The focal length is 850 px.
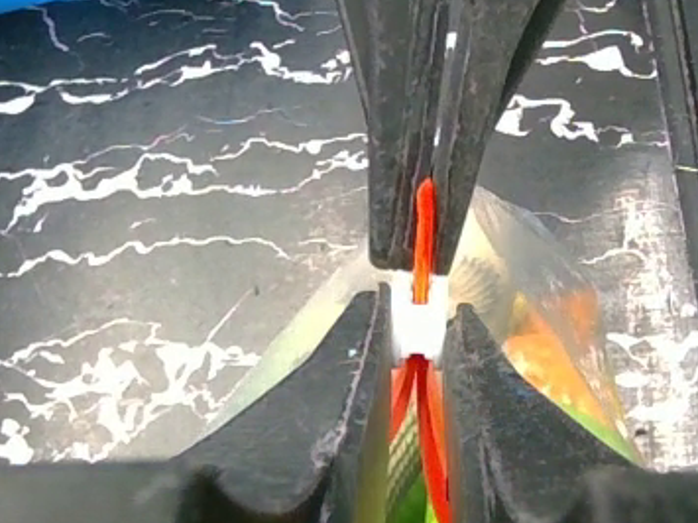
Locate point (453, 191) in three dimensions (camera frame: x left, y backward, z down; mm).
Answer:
(-17, -138, -12)

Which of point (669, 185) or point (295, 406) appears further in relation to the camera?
point (669, 185)

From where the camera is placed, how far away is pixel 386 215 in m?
0.138

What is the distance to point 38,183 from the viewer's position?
447 mm

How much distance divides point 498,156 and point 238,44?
0.152m

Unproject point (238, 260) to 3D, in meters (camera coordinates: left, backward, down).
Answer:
(0.052, -0.418, -0.001)

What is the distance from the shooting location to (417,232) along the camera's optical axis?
14.0 centimetres

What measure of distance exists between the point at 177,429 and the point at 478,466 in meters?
0.334

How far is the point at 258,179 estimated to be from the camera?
429 millimetres

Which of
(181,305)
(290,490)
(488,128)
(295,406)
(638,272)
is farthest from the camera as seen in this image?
(181,305)

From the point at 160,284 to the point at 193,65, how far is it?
0.120 meters

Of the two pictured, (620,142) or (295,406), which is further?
(620,142)

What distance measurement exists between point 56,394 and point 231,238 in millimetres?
107

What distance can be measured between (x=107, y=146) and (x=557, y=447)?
399 mm

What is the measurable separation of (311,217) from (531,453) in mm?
341

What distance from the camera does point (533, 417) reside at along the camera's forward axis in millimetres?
93

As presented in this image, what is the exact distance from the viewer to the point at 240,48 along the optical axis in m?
0.455

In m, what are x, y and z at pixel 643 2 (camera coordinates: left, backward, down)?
(-0.155, -0.428, -0.136)

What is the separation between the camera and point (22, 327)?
0.424 meters

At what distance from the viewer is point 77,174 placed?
0.445m

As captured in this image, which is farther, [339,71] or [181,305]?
[339,71]

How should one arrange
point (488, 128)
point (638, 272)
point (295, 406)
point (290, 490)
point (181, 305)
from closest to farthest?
point (290, 490)
point (295, 406)
point (488, 128)
point (638, 272)
point (181, 305)

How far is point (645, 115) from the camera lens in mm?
409
